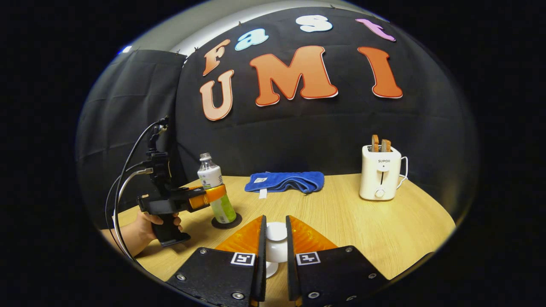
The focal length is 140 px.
Q1. Seen from the camera, which is farther off, the folded blue cloth at (285, 181) or the coaster at (233, 223)?
A1. the folded blue cloth

Q2. What's farther from the viewpoint: the wooden table at (362, 230) or the cream toaster at (381, 175)?
A2. the cream toaster

Q3. What's the depth of the bottle at (214, 189) in this frame? Round it.
A3. approximately 26cm

Q4. how far is the bottle at (214, 189) from the folded blue cloth at (285, 181) in real life
Round it.
A4. approximately 27cm

Q5. So how much further back is point (360, 215) than the white teacup lid at (276, 238), then? Round it.
A5. approximately 14cm

